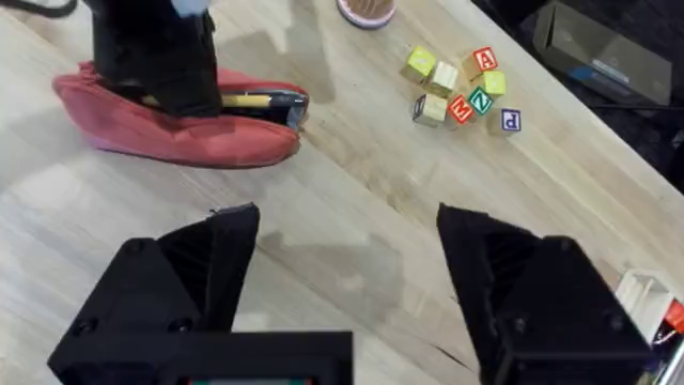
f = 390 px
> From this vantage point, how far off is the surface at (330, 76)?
48.8 cm
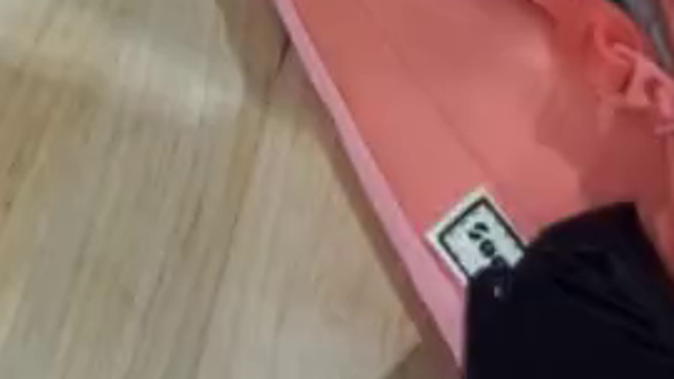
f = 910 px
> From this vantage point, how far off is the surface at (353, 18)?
22.9 cm
